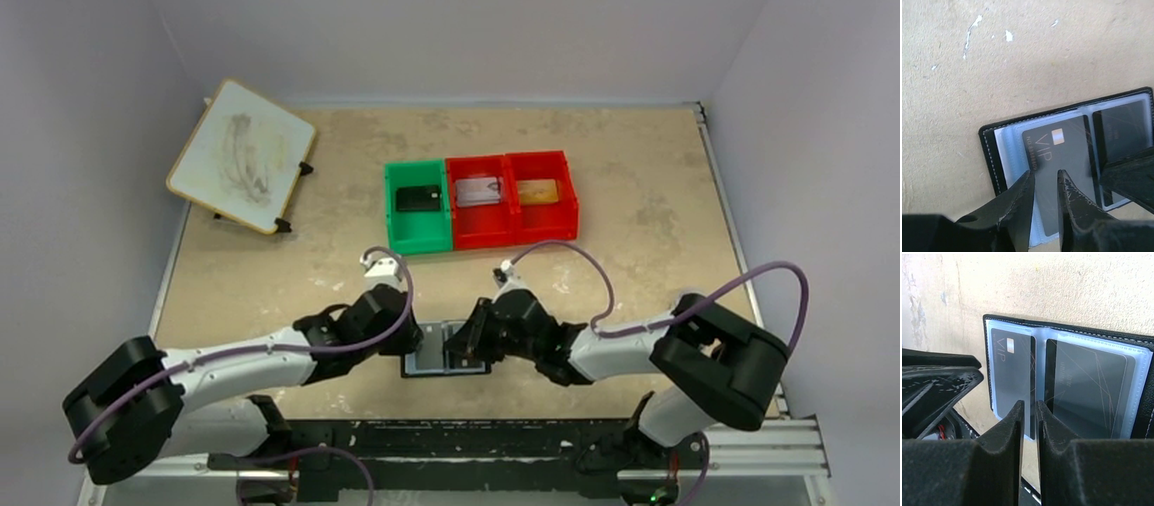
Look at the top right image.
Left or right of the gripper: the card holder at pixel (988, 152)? Left for the card holder at pixel (988, 152).
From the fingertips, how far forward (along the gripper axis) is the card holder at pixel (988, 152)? 0.017 m more.
